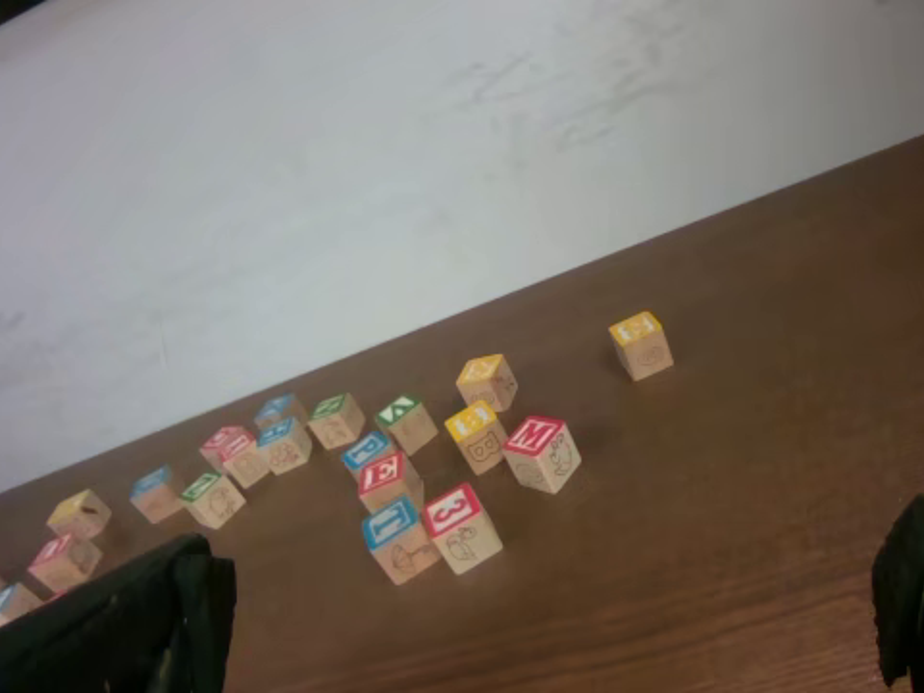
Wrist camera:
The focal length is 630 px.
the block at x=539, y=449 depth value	35 centimeters
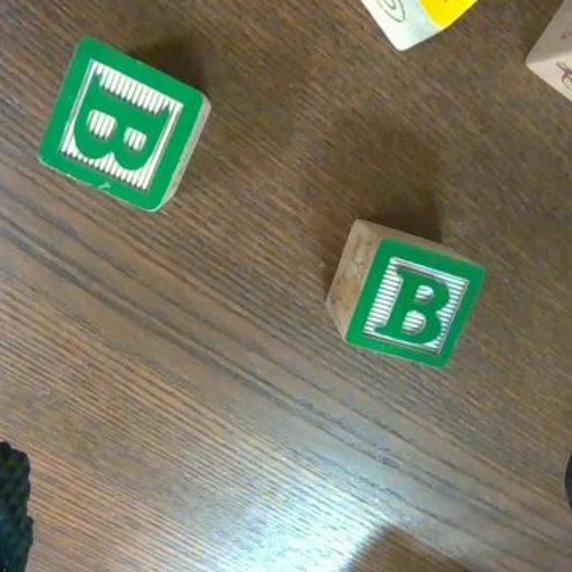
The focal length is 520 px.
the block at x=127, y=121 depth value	12 centimeters
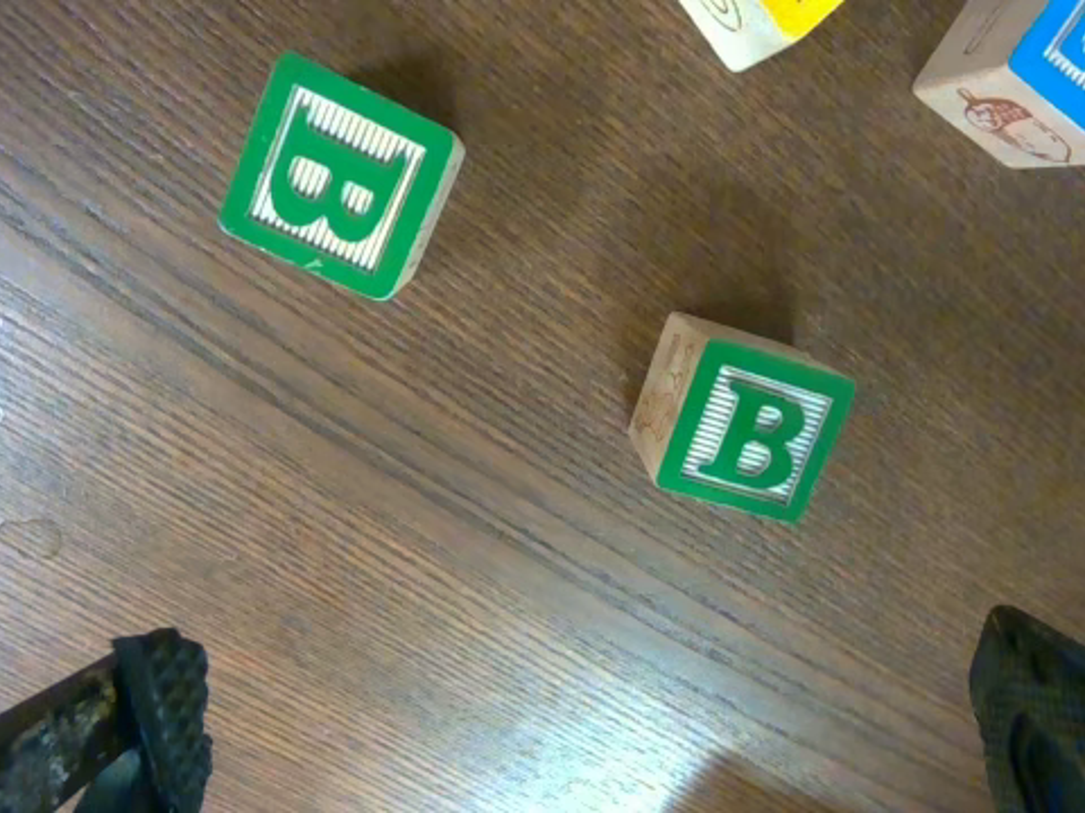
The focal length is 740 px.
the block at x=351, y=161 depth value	12 centimeters
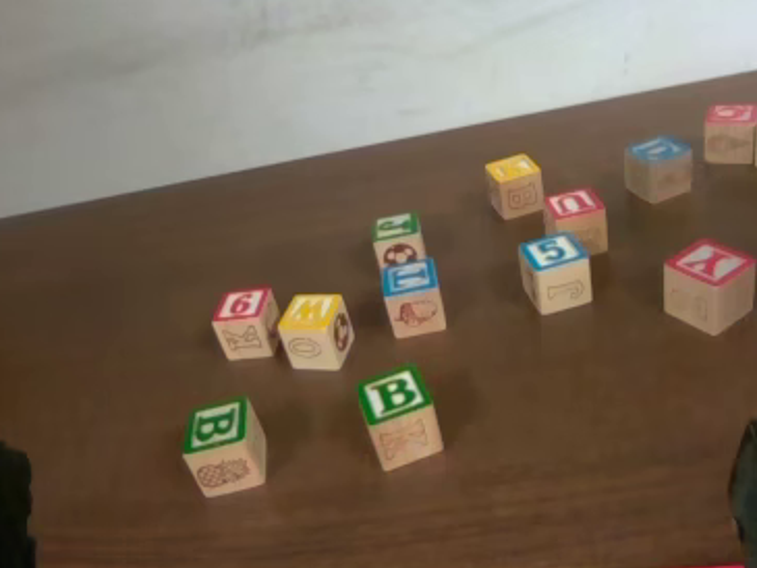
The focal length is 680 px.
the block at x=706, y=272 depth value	32 centimeters
